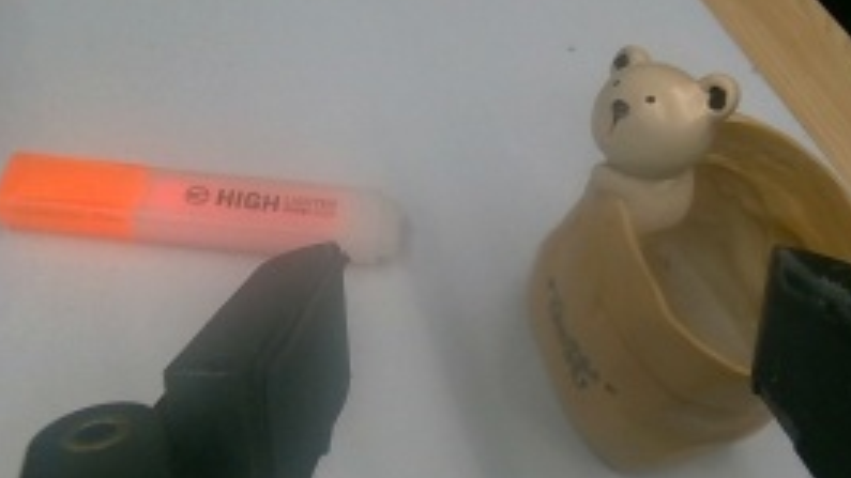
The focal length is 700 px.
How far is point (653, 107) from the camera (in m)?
0.158
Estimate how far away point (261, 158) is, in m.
0.245
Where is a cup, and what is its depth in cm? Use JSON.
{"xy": [679, 325], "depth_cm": 15.3}
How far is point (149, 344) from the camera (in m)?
0.203
